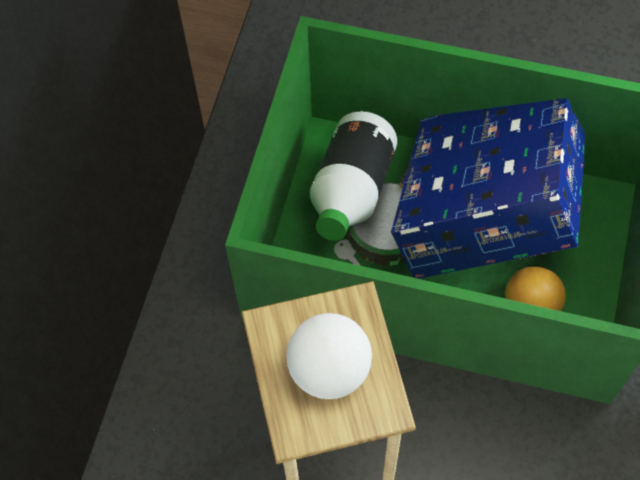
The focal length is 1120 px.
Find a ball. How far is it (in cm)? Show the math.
Position in the image: (329, 356)
Opposite edges: (299, 326), (358, 386)
Apparent size = √((358 − 299)² + (386 − 326)²) = 84 px
Actual size ≈ 5.7 cm
Distance from the camera = focal length × actual size / apparent size = 1120 × 5.7 / 84 = 76.0 cm
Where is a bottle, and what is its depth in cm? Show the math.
Position in the image: (352, 173)
Opposite edges: (320, 164), (380, 188)
Apparent size = √((380 − 320)² + (188 − 164)²) = 65 px
Actual size ≈ 6.4 cm
Distance from the camera = focal length × actual size / apparent size = 1120 × 6.4 / 65 = 110.3 cm
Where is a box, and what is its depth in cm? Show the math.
Position in the image: (491, 187)
Opposite edges: (399, 200), (582, 176)
Apparent size = √((582 − 399)² + (200 − 176)²) = 185 px
Actual size ≈ 17.7 cm
Distance from the camera = focal length × actual size / apparent size = 1120 × 17.7 / 185 = 107.2 cm
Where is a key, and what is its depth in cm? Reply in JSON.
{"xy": [345, 252], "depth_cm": 117.7}
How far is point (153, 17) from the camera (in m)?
1.601
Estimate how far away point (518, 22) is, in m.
1.310
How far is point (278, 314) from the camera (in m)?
0.817
